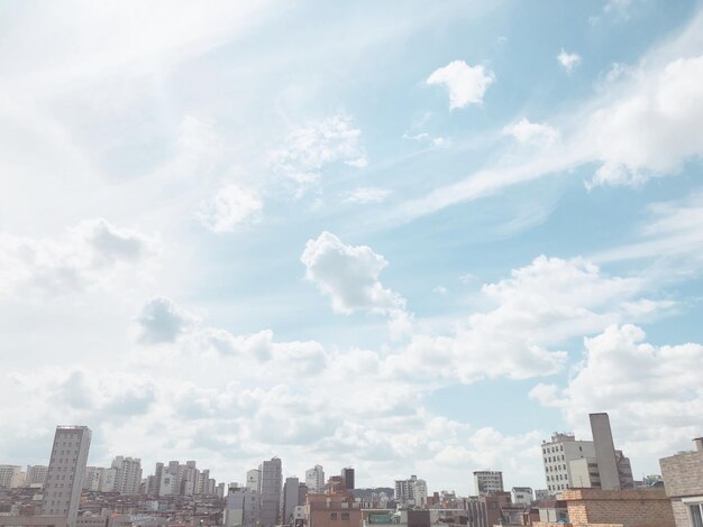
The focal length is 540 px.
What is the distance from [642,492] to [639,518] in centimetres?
91

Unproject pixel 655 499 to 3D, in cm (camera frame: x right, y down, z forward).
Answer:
(1107, 861, 1983)

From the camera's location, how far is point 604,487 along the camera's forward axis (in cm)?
2381

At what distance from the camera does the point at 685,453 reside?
55.6 ft

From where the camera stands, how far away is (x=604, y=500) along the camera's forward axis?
65.3 ft

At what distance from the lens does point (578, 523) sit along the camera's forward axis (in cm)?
1998

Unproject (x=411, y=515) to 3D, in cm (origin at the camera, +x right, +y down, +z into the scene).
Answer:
(668, 2802, 6047)

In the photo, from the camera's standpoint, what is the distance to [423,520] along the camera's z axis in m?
60.5

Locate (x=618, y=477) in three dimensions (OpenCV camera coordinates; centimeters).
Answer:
(1190, 954, 2427)

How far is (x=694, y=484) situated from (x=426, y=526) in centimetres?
4937

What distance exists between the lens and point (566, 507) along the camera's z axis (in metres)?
23.2

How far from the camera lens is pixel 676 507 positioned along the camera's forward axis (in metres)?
17.0

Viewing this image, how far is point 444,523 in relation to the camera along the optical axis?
226 feet

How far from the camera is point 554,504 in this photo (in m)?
26.8
